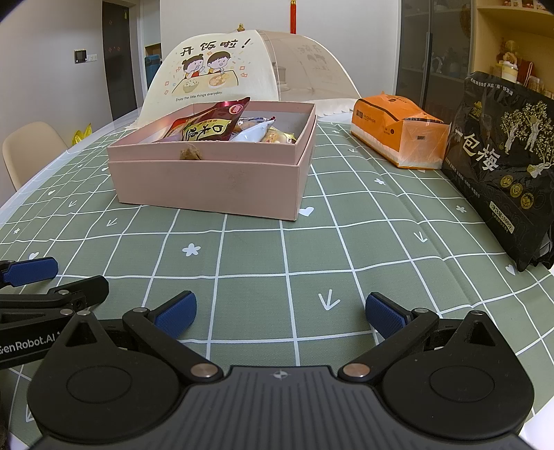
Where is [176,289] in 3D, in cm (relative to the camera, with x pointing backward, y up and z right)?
(-15.9, -3.6, -6.9)

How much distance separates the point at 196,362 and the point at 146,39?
12.683 ft

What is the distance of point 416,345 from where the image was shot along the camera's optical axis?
69mm

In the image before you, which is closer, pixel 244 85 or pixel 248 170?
pixel 248 170

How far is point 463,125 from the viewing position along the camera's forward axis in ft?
0.859

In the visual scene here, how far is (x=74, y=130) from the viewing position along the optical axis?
5.761 ft

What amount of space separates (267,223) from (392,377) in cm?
17.5

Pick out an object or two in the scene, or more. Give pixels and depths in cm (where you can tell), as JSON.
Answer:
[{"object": "red packet", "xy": [207, 125]}, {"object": "dome-shaped food cover", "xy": [221, 72], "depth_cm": 46.4}, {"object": "large black plum bag", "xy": [501, 166]}, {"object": "orange tissue pack", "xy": [398, 135], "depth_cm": 29.5}, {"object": "pink box", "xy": [215, 172], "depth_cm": 20.3}]

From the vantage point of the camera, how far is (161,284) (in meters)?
0.163

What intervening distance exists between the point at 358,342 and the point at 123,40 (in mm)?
3780

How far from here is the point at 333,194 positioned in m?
0.256

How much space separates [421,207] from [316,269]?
148mm

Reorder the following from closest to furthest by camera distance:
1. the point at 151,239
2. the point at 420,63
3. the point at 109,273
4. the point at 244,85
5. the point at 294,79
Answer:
1. the point at 109,273
2. the point at 151,239
3. the point at 244,85
4. the point at 294,79
5. the point at 420,63

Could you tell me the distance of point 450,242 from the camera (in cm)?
19.6

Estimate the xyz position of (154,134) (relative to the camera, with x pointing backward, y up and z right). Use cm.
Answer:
(-28.0, 12.6, -15.9)

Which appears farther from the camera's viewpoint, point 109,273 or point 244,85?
point 244,85

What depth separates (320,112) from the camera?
0.543 m

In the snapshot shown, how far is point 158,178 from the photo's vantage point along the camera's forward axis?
21.8 centimetres
